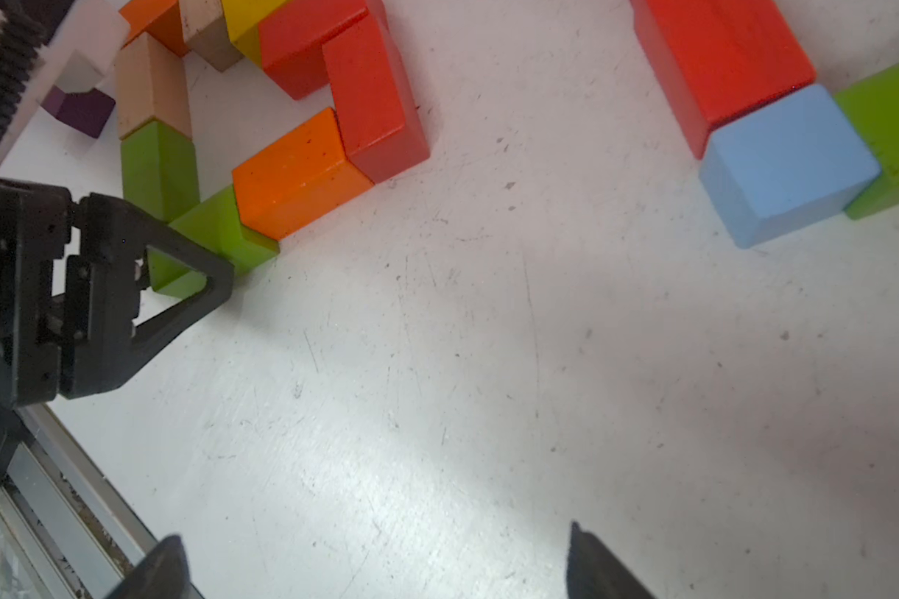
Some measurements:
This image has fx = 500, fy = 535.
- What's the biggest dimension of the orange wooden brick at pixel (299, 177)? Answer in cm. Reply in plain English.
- The maximum extent of the orange wooden brick at pixel (299, 177) is roughly 5.9 centimeters.
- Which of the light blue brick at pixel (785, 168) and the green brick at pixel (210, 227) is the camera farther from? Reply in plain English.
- Between the green brick at pixel (210, 227) and the light blue brick at pixel (785, 168), the one that lies farther from the camera is the green brick.
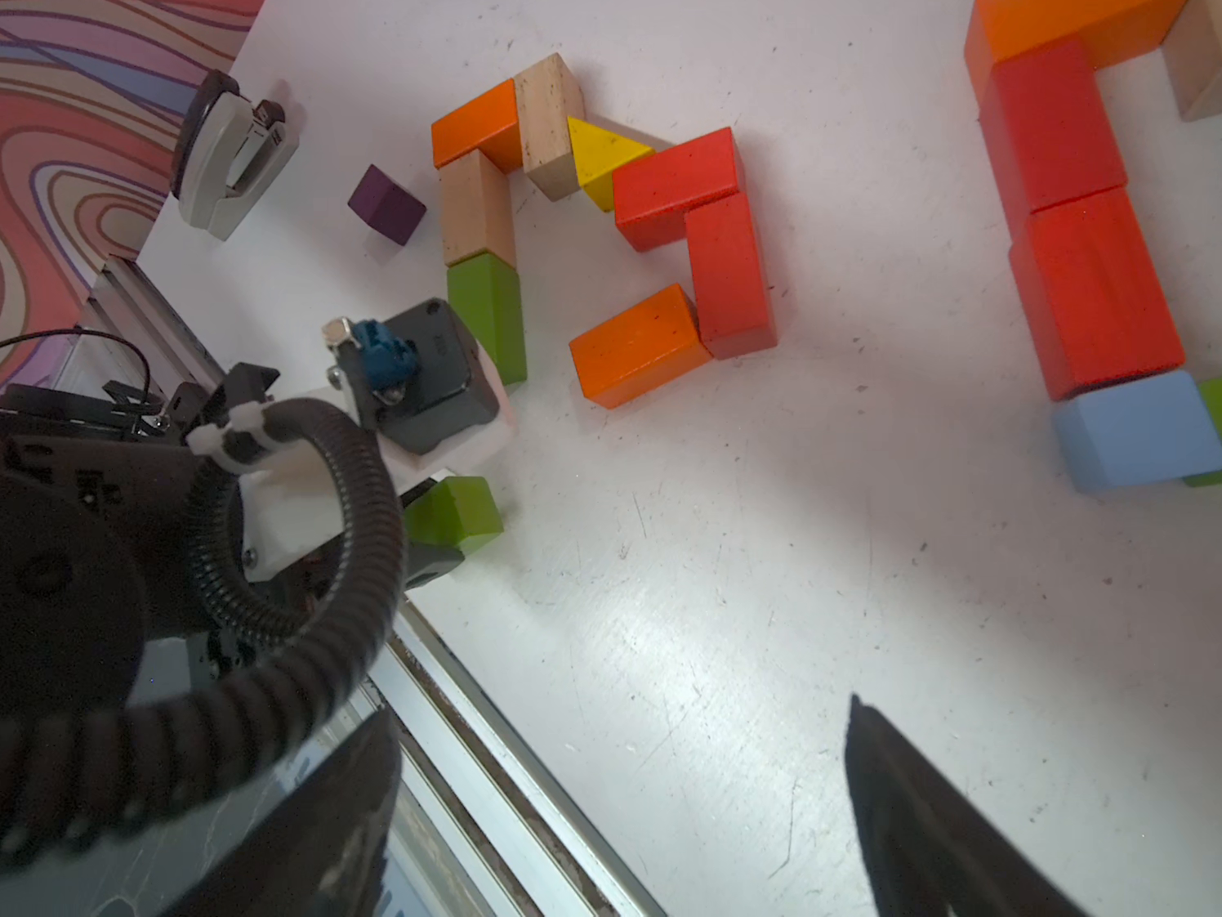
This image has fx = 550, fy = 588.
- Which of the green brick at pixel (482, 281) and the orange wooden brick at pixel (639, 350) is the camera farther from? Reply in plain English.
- Between the orange wooden brick at pixel (639, 350) and the green brick at pixel (482, 281), the one that lies farther from the camera is the green brick.
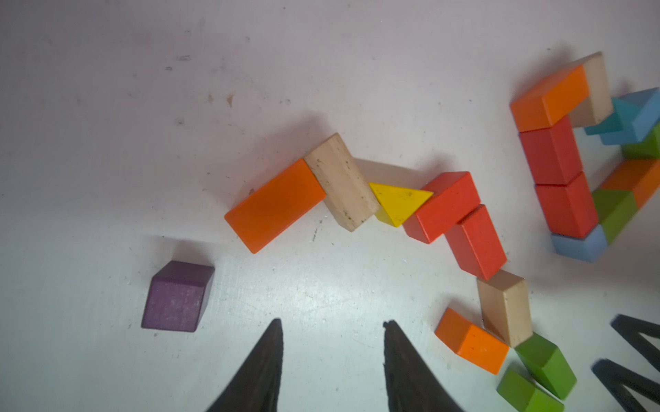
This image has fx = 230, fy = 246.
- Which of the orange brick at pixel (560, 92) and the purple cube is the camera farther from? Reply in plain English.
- Between the purple cube and the orange brick at pixel (560, 92), the one that lies farther from the camera is the orange brick.
